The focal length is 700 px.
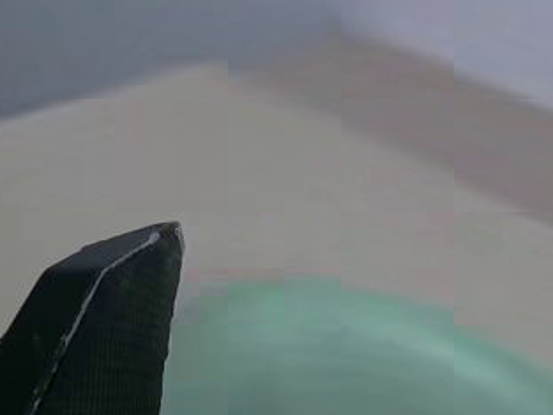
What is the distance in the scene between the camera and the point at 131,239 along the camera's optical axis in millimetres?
93

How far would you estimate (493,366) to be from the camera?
286 mm

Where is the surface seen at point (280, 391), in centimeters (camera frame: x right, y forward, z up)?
(0.2, 24.7, -6.4)

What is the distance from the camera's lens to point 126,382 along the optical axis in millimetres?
81

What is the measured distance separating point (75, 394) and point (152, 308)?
25 millimetres

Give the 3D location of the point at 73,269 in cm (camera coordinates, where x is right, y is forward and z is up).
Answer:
(-2.2, 7.9, -0.7)

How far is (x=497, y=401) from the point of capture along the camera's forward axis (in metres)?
0.272

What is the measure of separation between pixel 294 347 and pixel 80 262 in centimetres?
19.6

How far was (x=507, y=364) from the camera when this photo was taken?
28.8 centimetres

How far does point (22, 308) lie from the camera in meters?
0.073

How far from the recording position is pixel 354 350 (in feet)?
0.914

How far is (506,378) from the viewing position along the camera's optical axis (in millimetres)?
282

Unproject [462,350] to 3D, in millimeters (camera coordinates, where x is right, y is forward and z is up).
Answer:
(79, 290, -61)

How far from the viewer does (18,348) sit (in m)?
0.068
